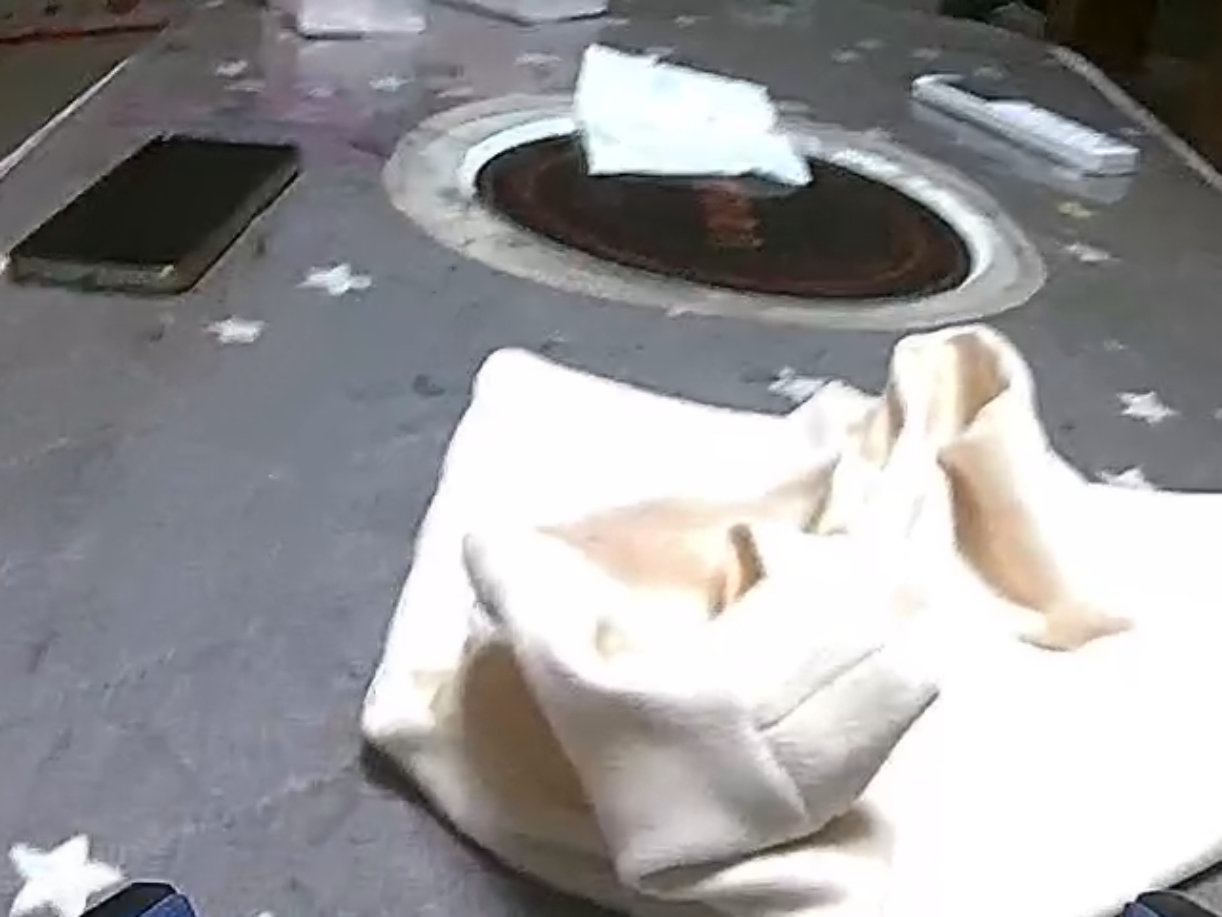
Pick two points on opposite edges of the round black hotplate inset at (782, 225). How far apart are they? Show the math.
Actual size ≈ 23.6 cm
Endpoints: (480, 197), (966, 243)
Size in the image = √((966 − 480)² + (243 − 197)²) = 488 px
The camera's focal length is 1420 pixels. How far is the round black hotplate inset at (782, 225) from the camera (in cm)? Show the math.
Distance = focal length × actual size / size in the image = 1420 × 23.6 / 488 = 68.7 cm
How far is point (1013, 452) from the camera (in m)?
0.352
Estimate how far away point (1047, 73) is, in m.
1.053
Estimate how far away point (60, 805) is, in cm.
28.1
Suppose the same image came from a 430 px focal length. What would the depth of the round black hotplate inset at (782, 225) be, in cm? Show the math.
Distance = focal length × actual size / size in the image = 430 × 23.6 / 488 = 20.8 cm
